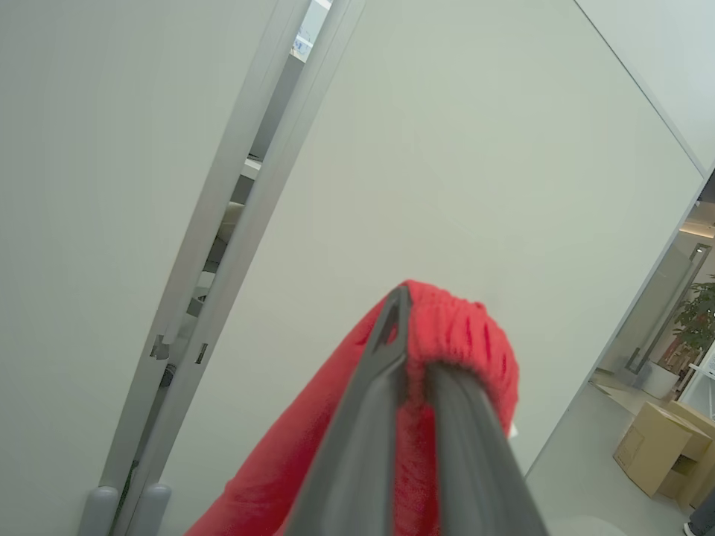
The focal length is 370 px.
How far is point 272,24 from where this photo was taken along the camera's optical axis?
451 mm

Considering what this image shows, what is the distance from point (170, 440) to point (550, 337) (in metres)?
0.752

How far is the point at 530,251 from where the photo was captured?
67.5 cm

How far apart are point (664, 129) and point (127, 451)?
3.694 ft

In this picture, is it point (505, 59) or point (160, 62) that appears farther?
point (505, 59)

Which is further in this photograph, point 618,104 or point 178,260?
point 618,104

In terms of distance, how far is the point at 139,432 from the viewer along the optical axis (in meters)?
0.538

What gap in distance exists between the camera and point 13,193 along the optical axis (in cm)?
41.9

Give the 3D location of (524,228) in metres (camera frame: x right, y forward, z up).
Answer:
(0.313, 0.653, 0.077)

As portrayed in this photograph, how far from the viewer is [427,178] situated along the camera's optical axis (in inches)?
22.40

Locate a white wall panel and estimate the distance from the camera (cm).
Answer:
(484, 187), 60.3 cm

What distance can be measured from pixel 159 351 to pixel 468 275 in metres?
0.496

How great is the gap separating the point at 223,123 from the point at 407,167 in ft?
0.820

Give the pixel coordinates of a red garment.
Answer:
(462, 334)

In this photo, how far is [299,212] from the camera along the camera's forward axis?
1.713ft

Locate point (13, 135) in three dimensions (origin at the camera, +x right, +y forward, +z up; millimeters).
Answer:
(-352, 409, 136)

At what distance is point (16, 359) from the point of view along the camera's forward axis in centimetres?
46.7

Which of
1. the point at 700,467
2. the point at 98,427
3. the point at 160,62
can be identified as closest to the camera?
the point at 160,62

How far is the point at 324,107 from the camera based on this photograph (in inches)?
19.56
